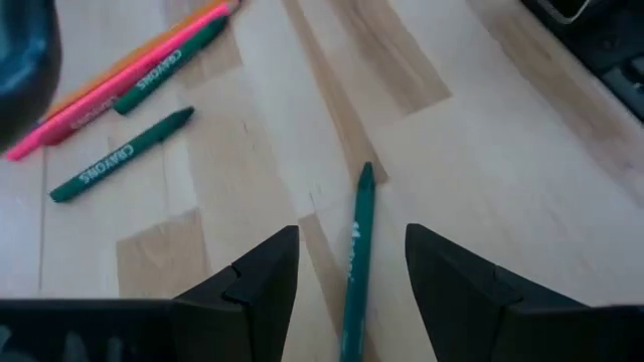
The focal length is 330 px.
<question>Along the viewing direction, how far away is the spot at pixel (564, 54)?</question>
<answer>It's 5.8 in away.</answer>
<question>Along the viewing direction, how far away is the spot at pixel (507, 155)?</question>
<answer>It's 5.3 in away.</answer>
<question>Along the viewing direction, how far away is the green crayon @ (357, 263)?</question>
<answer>It's 5.0 in away.</answer>
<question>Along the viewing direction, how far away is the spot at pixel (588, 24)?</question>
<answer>It's 5.5 in away.</answer>
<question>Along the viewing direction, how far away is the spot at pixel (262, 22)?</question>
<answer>It's 7.8 in away.</answer>
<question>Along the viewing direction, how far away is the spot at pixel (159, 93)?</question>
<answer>It's 7.6 in away.</answer>
